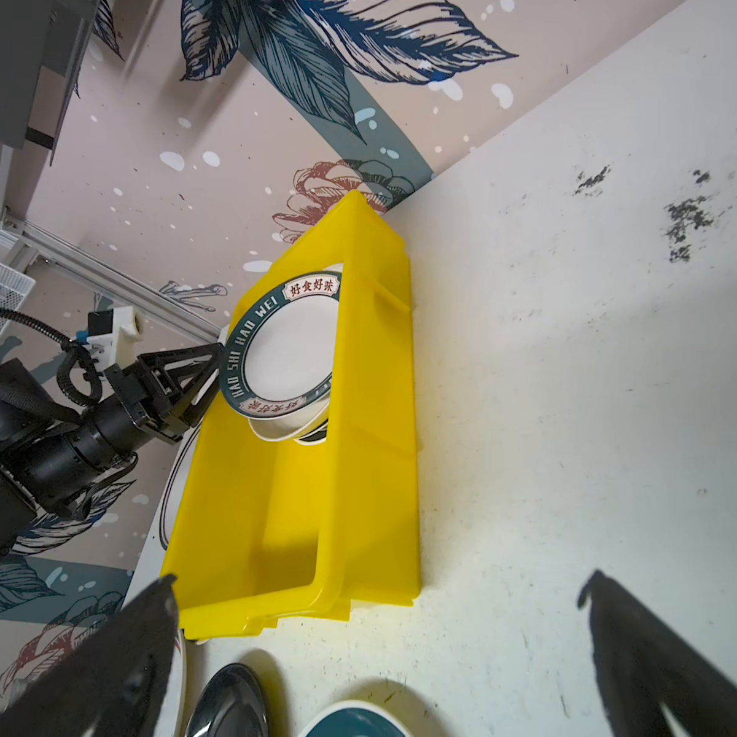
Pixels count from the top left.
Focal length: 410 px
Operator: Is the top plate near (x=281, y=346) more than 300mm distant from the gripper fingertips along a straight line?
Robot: yes
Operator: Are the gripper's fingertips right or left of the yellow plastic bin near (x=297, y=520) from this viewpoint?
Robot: right
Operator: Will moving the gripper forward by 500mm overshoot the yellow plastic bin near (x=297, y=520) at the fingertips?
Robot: yes
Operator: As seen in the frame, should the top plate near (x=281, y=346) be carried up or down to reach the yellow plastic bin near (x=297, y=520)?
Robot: down
